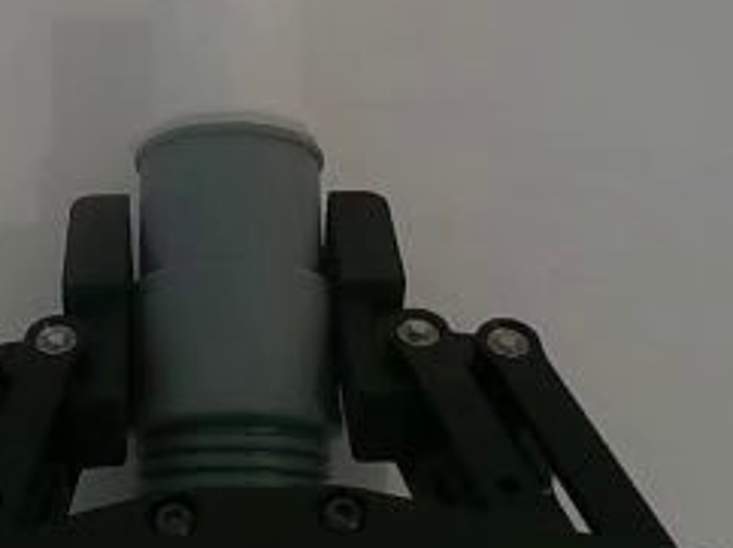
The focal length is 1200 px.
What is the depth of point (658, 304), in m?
0.181
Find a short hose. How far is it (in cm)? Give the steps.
Pixel: (228, 286)
Edge pixels: (138, 219), (320, 215)
Apparent size = √((320 − 138)² + (219 − 215)²) = 182 px
True size ≈ 2.4 cm
Depth = focal length × true size ÷ apparent size = 1200 × 2.4 ÷ 182 = 15.8 cm
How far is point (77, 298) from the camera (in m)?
0.152
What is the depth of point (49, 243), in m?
0.184
